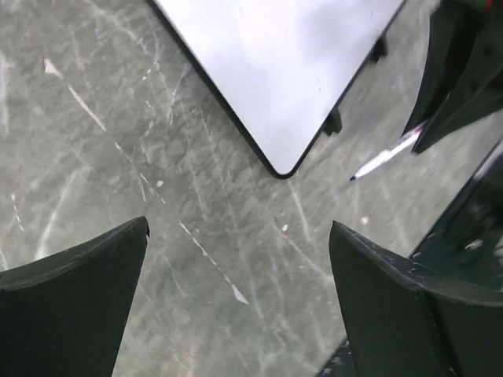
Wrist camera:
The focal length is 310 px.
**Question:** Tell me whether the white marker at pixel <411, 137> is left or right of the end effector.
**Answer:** Right.

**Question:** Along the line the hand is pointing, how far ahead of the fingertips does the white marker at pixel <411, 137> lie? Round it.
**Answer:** ~0.13m.

